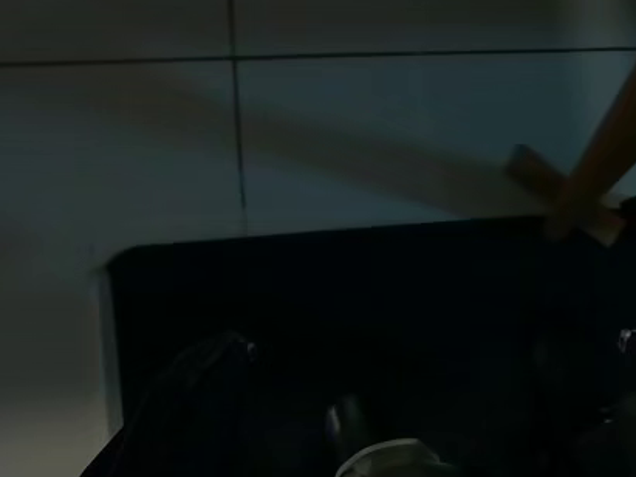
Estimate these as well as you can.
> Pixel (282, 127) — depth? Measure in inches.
26.1 inches
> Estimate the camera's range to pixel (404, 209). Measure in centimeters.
65.1 centimeters
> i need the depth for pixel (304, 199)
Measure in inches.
25.6 inches
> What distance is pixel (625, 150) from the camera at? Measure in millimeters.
439 millimeters
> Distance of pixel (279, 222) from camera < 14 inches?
no
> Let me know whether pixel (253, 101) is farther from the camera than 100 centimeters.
no
